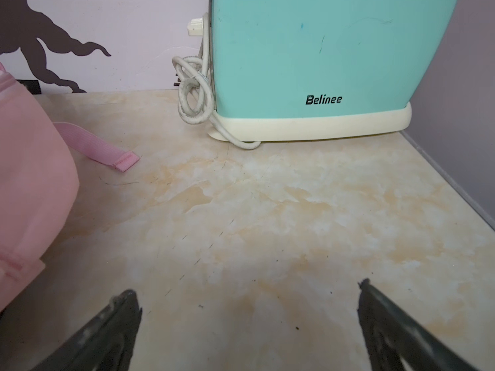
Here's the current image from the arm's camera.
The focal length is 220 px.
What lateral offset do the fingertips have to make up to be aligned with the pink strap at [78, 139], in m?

0.21 m to the left

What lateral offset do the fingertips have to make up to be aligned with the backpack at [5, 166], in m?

0.13 m to the left

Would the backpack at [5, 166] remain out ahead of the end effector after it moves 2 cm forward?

yes

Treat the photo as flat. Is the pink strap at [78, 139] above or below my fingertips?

above

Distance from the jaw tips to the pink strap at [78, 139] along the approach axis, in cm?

20 cm

